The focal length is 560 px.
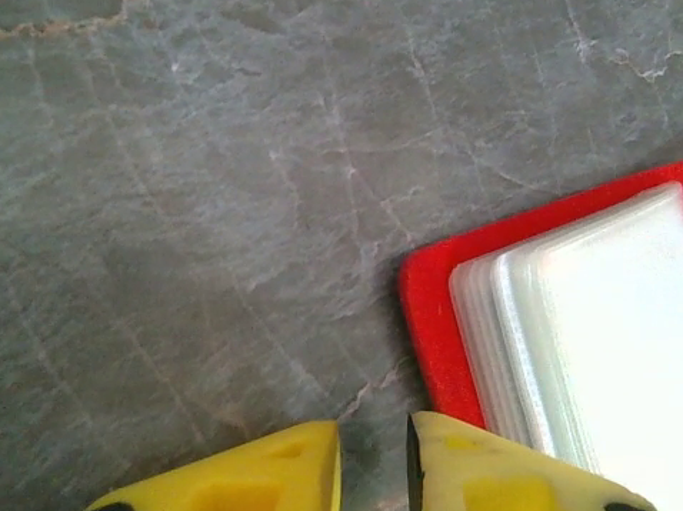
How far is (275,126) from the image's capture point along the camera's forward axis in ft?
0.31

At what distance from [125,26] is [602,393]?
0.10m

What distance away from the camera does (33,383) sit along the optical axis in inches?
3.07

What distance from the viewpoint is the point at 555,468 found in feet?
0.23

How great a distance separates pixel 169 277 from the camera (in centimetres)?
8.7

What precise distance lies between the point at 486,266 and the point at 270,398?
0.04m

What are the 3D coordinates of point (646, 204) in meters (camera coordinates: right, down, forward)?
(0.067, -0.011, 0.120)

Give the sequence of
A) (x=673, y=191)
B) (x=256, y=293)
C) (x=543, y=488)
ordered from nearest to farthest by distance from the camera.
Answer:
(x=543, y=488)
(x=256, y=293)
(x=673, y=191)

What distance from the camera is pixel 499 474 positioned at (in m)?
0.07

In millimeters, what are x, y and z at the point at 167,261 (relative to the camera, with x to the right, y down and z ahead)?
(-26, 1, 87)

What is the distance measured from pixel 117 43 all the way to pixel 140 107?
0.01 m

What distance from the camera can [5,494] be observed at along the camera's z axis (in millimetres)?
76

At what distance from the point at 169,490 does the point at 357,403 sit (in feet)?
0.13

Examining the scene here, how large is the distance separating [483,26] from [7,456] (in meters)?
0.12

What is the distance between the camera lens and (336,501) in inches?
3.70

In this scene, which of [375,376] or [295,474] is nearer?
[295,474]

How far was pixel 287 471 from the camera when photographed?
7.3cm

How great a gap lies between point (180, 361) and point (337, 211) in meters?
0.04

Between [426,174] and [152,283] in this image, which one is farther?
[426,174]

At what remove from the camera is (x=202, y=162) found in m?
0.09

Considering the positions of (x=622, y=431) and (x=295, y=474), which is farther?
(x=622, y=431)

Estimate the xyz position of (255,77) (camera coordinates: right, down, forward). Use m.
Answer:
(-0.015, -0.030, 0.095)

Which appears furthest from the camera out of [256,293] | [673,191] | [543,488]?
[673,191]
